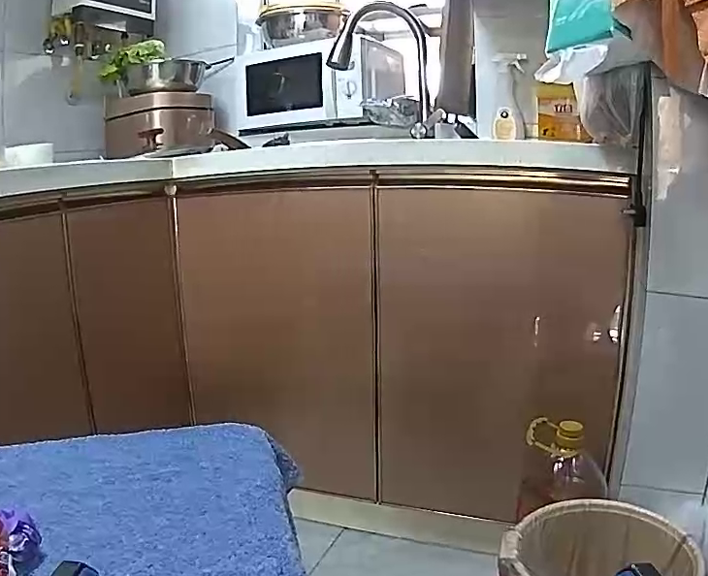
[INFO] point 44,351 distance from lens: 36.2 in.
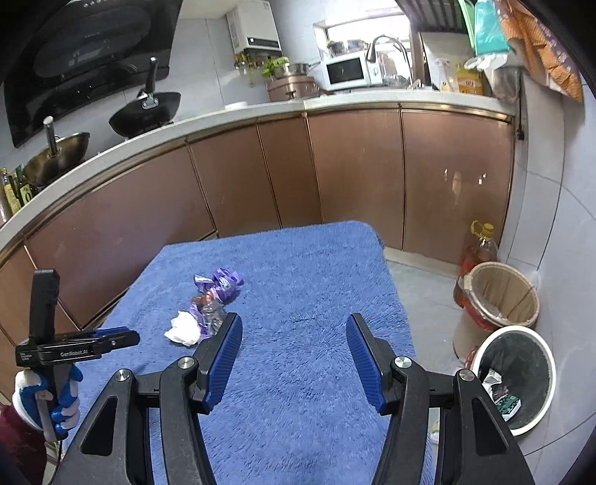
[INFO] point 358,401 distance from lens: 7.9 in.
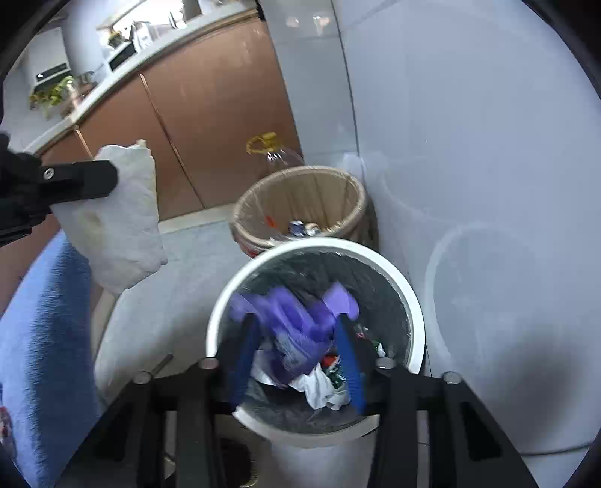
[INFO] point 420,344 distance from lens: 8.0 in.
